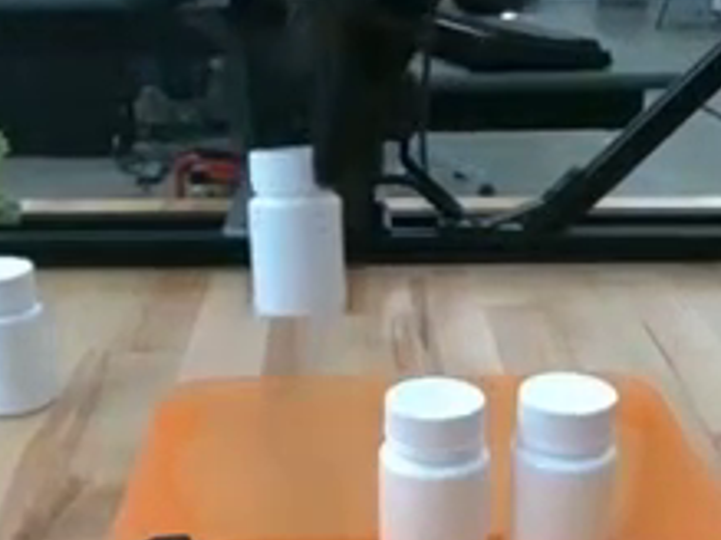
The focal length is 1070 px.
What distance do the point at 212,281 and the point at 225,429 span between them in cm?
32.7

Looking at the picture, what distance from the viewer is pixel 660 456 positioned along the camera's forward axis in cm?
38.9

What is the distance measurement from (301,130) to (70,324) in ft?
0.849

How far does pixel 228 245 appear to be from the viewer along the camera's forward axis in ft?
2.523

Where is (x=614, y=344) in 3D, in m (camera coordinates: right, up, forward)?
(0.152, -0.045, 0.630)

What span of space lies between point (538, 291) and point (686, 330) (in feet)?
0.352

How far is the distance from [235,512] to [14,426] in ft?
0.566

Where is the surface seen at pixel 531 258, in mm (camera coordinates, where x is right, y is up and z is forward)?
(125, 7, 774)

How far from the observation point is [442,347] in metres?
0.633

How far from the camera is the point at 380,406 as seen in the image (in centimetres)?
42.3

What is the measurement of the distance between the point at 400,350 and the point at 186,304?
6.20 inches

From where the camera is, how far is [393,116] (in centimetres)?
50.3

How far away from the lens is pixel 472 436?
1.200ft

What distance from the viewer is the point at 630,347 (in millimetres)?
624

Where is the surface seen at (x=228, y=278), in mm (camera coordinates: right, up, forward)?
(-89, -7, 747)

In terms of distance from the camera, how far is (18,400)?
56.2 cm

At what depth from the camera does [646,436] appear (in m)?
0.402
